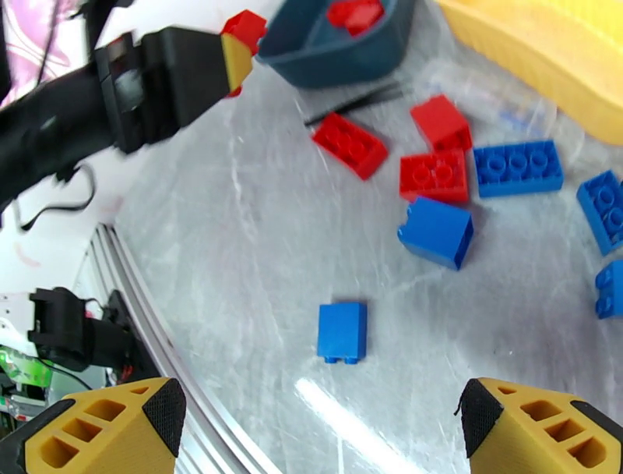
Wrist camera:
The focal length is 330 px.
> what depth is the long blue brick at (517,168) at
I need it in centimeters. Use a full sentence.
The long blue brick at (517,168) has a depth from the camera of 19.0 cm.
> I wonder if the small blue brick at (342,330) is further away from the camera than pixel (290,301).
no
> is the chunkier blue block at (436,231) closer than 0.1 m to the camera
no
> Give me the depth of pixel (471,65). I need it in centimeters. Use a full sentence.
The depth of pixel (471,65) is 24.7 cm.
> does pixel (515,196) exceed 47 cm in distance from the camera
no
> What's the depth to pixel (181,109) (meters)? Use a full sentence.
The depth of pixel (181,109) is 0.151 m.
